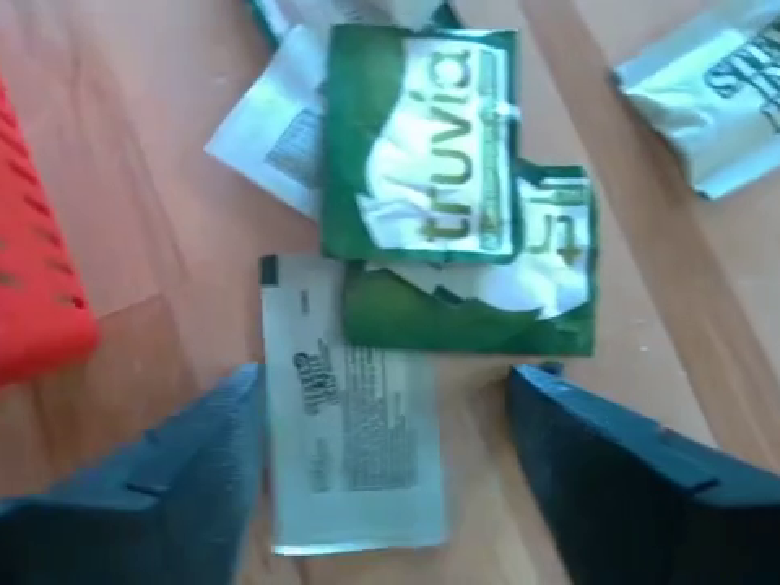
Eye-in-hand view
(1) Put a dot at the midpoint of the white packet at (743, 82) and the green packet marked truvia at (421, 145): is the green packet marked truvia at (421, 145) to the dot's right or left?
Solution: left
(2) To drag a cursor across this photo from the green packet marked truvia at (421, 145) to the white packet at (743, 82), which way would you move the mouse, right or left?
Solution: right
